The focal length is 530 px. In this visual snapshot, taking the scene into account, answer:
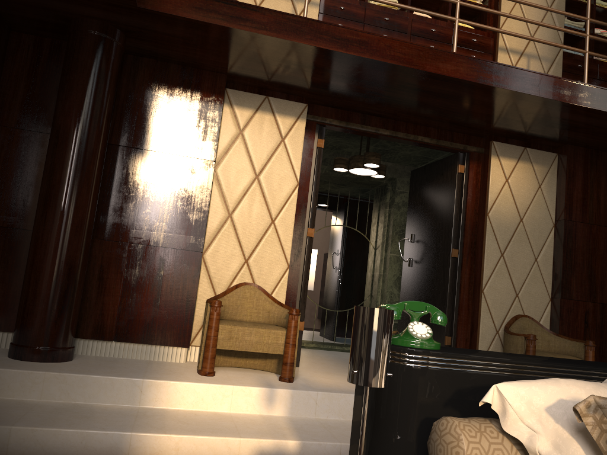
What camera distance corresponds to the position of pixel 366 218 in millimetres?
5840

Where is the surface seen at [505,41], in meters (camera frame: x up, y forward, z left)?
(1.50, 4.23, -1.63)

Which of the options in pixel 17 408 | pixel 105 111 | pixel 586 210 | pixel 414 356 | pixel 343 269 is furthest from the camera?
pixel 343 269

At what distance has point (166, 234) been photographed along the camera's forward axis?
132 inches

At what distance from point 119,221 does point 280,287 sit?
113 cm

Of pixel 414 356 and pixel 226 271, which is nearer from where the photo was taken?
pixel 414 356

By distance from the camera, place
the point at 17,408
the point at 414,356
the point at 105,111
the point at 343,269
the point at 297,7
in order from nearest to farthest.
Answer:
1. the point at 414,356
2. the point at 17,408
3. the point at 105,111
4. the point at 297,7
5. the point at 343,269

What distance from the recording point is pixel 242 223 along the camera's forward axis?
3570mm

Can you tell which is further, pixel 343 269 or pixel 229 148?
pixel 343 269

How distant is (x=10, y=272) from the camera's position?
10.3 ft

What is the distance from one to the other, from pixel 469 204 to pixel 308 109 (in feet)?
4.83

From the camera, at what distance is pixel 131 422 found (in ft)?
7.62

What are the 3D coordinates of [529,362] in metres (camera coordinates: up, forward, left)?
(-0.38, 1.48, -0.64)

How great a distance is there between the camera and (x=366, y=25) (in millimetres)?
4019

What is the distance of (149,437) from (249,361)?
125 centimetres

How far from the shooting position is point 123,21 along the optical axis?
2988 mm

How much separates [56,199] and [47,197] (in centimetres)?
5

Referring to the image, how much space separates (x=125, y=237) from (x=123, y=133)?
665mm

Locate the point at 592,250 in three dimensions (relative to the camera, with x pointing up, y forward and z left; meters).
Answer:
(-0.18, 4.11, -2.26)

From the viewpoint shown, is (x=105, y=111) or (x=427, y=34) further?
(x=427, y=34)

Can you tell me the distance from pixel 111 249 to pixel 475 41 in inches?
126

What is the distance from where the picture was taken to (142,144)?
3378 millimetres

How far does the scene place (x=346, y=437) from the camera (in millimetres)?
2478
